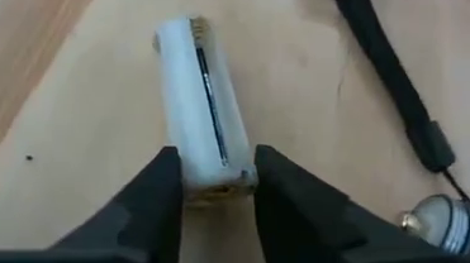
Cropping in from just one edge, from which edge, bottom or top, would the metal-tipped black cap @ 450,225 survive longer than the white cylinder @ 199,101? top
Suppose the metal-tipped black cap @ 450,225 and a cup placed at the exact middle of the image trade positions. Which way does the cup travel, left or right? right
If this photo were flipped left-to-right, would the metal-tipped black cap @ 450,225 appear to the right or left of the white cylinder @ 199,101? left
